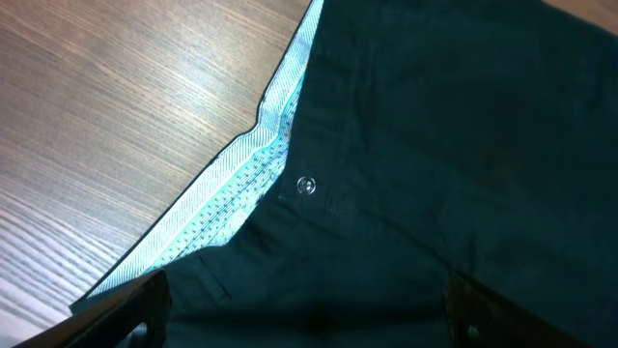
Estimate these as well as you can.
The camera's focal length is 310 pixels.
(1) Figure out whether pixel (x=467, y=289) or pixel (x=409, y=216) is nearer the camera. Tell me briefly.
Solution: Comparing how far pixel (x=409, y=216) and pixel (x=467, y=289) are from the camera, the nearer is pixel (x=467, y=289).
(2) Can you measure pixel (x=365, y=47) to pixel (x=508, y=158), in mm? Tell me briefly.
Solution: A string stretched from pixel (x=365, y=47) to pixel (x=508, y=158) would measure 164 millimetres.
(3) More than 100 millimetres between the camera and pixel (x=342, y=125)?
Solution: Yes
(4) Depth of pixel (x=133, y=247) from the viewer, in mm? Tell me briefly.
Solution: From the lens, pixel (x=133, y=247) is about 271 millimetres away.
